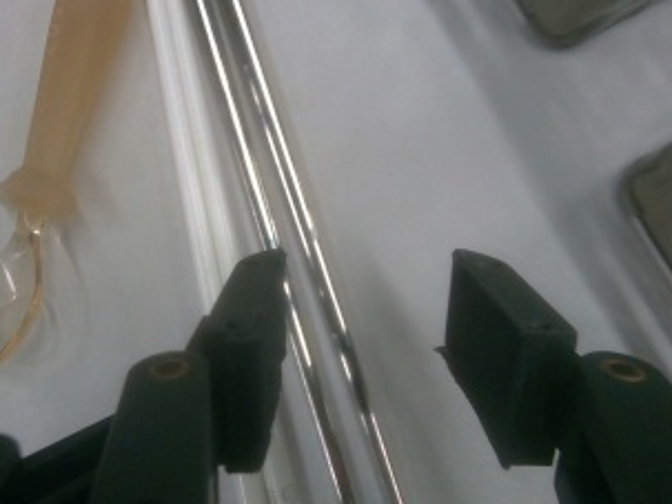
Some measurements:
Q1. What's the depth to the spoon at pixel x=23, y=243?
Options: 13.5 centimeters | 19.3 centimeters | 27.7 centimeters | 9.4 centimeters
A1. 13.5 centimeters

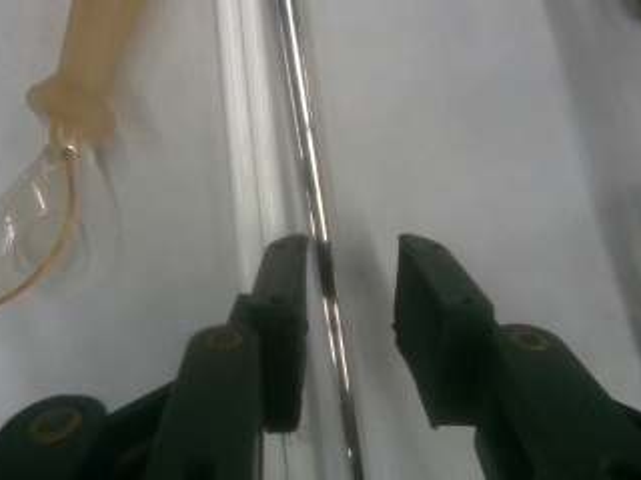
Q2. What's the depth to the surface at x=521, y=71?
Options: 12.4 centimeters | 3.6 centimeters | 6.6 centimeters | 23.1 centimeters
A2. 12.4 centimeters

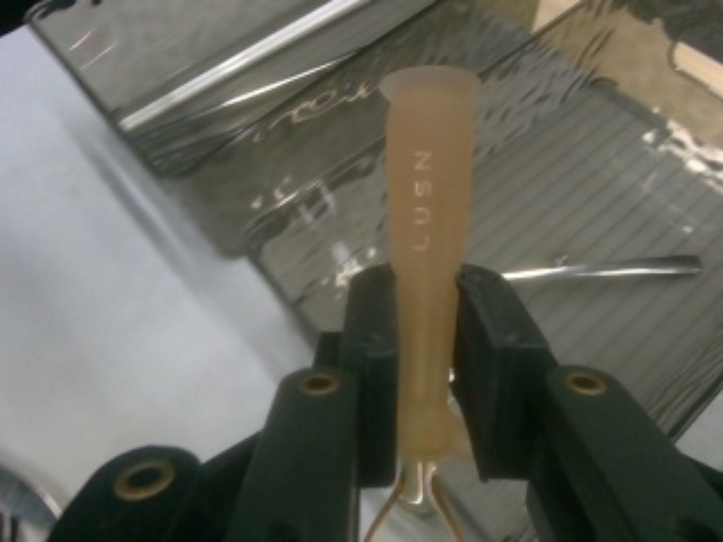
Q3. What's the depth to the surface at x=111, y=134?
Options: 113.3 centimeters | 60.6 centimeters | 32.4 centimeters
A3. 32.4 centimeters

